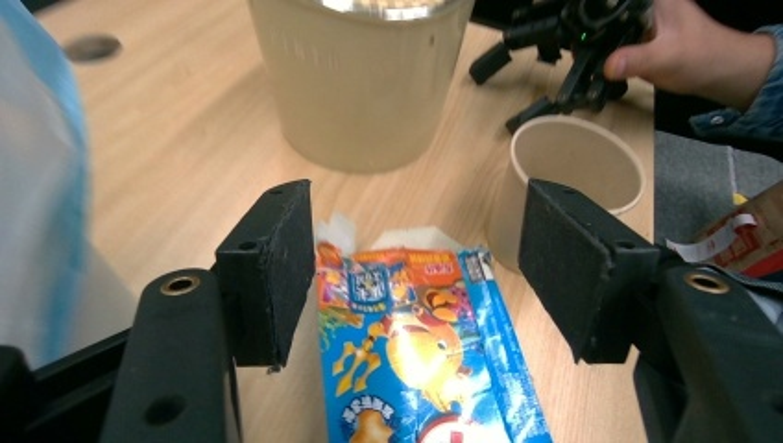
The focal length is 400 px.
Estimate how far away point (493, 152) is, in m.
0.340
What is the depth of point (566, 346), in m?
0.243
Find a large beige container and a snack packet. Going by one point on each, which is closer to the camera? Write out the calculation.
Large beige container: at (361, 83), depth ≈ 23.9 cm
Snack packet: at (420, 351), depth ≈ 21.0 cm
Comparison: 21.0 < 23.9
Closer: snack packet
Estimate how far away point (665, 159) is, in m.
1.337
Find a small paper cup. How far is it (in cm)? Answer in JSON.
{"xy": [577, 170], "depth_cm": 25.6}
